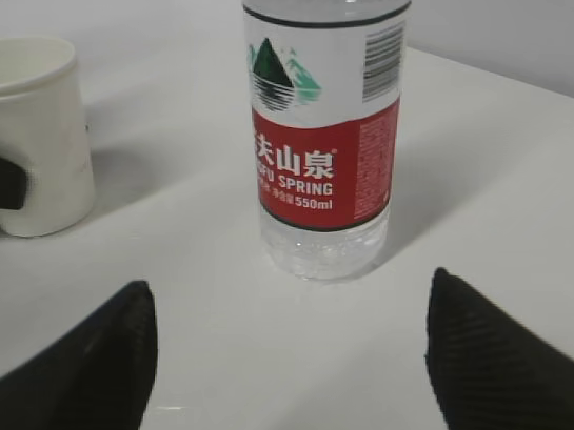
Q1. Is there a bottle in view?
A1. yes

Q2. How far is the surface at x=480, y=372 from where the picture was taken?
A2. Approximately 3.6 in.

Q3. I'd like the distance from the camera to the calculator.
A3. I don't see any calculator in this image.

